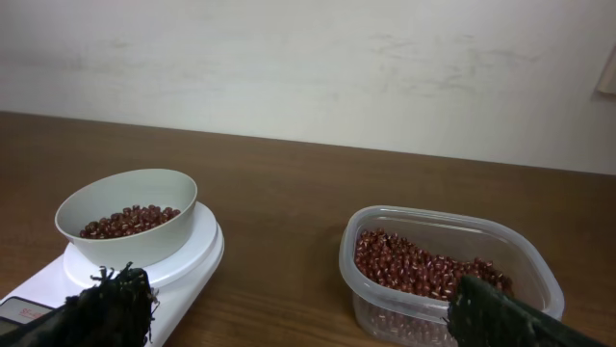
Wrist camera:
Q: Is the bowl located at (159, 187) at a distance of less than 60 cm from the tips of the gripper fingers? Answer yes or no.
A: Yes
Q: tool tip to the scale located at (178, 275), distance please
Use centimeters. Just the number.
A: 22.6
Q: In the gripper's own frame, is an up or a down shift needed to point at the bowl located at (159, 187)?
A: down
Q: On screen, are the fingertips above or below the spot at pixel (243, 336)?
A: Above
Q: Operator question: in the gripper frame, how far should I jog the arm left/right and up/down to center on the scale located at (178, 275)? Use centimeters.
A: 11.5 to the left and 12.9 down
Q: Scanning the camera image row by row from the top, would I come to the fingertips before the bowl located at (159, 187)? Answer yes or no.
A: No
